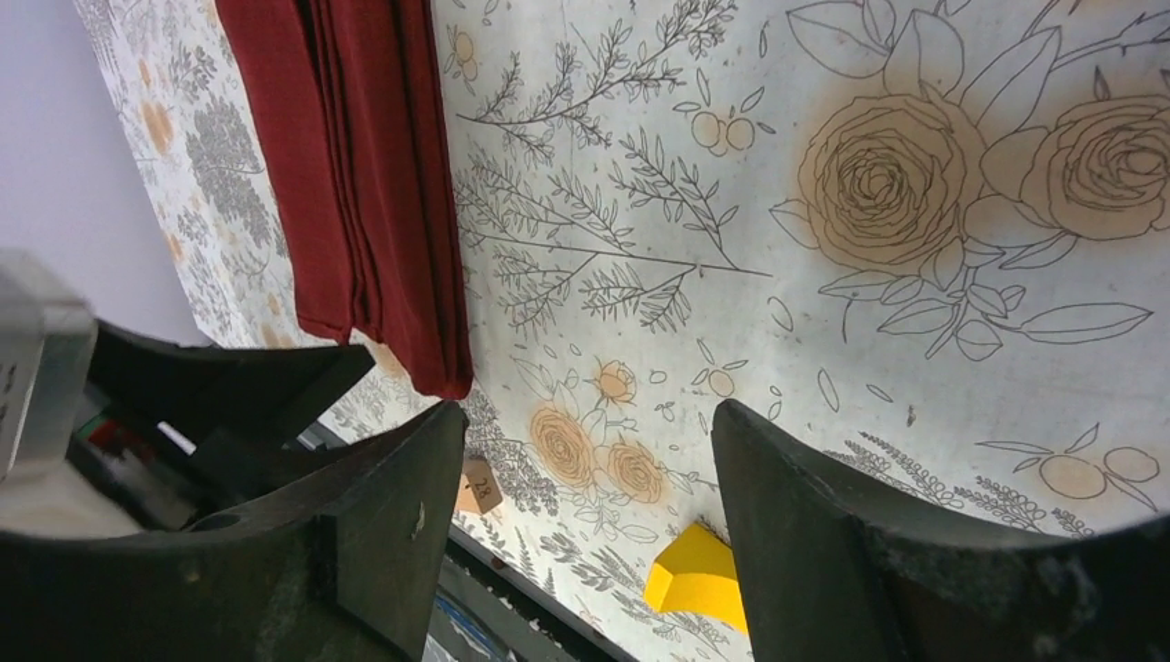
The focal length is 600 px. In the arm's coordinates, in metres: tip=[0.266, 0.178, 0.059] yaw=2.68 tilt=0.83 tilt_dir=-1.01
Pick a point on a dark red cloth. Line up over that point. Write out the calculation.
Dark red cloth: at (334, 58)
Spot straight below the gripper: (711, 335)
Offset right in the picture ≈ -0.197 m
Offset up in the picture ≈ 0.075 m
Picture right, in the arm's axes = (cos(yaw), sin(yaw)) = (cos(2.68), sin(2.68)) = (-0.895, 0.445)
Picture up, in the arm's axes = (-sin(yaw), cos(yaw)) = (-0.445, -0.895)
Move = offset right × picture right + offset up × picture up = -0.197 × (-0.895, 0.445) + 0.075 × (-0.445, -0.895) = (0.143, -0.155) m
Target = tip + move = (0.266, 0.178) + (0.143, -0.155) = (0.409, 0.023) m
Distance to move = √(0.143² + (-0.155)²) = 0.211 m
Lined up already (within 0.02 m)? 0.211 ≥ 0.02, so no
